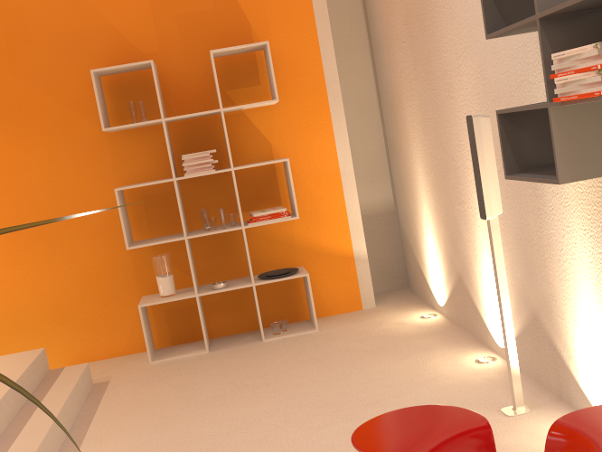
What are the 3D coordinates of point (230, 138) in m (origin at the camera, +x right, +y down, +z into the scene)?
(-0.50, -0.62, 5.76)

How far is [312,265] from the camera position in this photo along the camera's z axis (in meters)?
5.91

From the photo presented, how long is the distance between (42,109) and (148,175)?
2.80 ft

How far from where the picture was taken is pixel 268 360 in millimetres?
5042

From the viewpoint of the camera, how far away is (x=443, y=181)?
15.9 ft

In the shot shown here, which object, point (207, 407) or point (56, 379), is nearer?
point (207, 407)

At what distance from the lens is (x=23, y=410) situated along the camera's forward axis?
4316 millimetres

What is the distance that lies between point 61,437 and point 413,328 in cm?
229

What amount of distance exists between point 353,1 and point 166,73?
1623 millimetres

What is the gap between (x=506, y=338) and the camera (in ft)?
11.4

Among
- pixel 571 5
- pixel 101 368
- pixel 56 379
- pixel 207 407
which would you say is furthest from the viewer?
pixel 101 368

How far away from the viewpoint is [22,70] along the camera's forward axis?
5565mm

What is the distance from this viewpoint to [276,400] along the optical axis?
13.9 feet

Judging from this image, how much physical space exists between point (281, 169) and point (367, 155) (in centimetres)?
89

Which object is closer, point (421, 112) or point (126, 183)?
point (421, 112)

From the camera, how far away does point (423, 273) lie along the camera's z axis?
5778 millimetres

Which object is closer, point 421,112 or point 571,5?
point 571,5

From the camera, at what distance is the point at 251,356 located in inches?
205

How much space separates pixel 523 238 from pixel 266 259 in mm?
2541

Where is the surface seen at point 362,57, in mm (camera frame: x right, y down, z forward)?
(484, -1319, 6310)

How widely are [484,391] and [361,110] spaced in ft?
10.0

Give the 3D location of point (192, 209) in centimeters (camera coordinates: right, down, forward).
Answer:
(-78, -12, 578)

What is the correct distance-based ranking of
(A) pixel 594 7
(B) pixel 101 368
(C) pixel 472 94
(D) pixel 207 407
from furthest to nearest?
1. (B) pixel 101 368
2. (D) pixel 207 407
3. (C) pixel 472 94
4. (A) pixel 594 7
